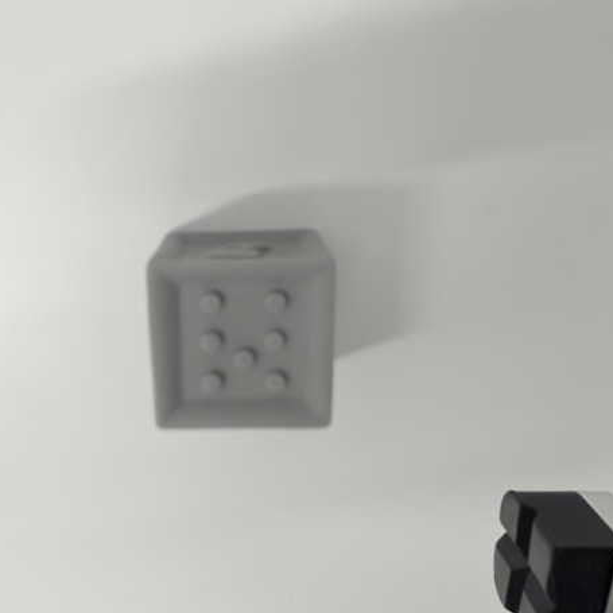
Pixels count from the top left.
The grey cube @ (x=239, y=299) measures 5 centimeters across.
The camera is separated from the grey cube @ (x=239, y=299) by 20 centimeters.
